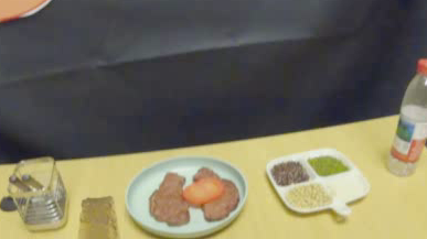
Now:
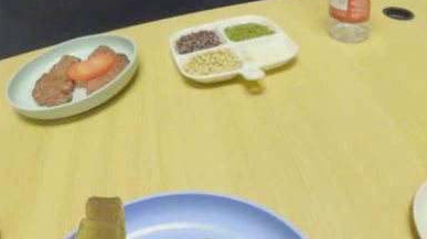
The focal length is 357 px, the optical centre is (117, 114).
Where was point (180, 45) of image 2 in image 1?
[276, 175]
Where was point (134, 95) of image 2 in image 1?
[246, 221]
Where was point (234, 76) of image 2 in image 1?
[326, 209]
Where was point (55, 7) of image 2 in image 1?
[142, 110]
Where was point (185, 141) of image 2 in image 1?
out of view
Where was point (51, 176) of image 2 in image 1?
out of view
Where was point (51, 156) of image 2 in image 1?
out of view
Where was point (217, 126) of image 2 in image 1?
out of view
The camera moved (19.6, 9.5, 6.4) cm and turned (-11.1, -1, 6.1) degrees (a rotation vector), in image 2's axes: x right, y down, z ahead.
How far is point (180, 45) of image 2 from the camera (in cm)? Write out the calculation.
In image 1: (276, 175)
Lens distortion: too large to triangulate
Depth by eye ≈ 50.7 cm
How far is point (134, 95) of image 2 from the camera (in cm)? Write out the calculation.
In image 1: (246, 221)
Lens distortion: too large to triangulate
Depth by eye ≈ 45.5 cm
